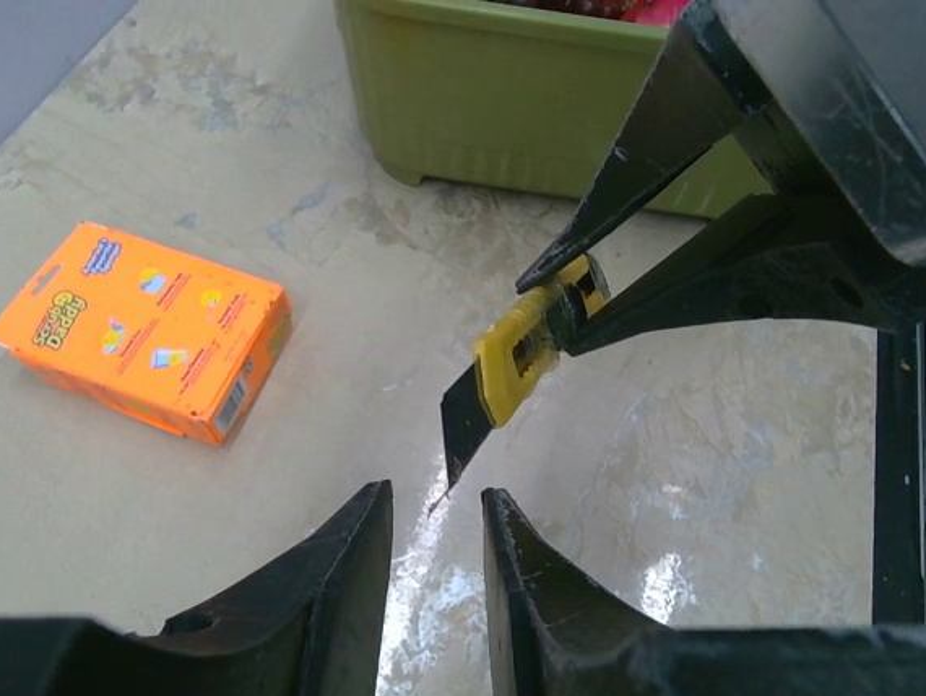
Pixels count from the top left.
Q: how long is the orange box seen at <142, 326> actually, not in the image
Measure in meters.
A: 0.16 m.
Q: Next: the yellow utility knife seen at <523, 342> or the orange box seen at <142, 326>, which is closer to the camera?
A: The yellow utility knife.
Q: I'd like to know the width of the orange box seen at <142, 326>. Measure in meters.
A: 0.11 m.
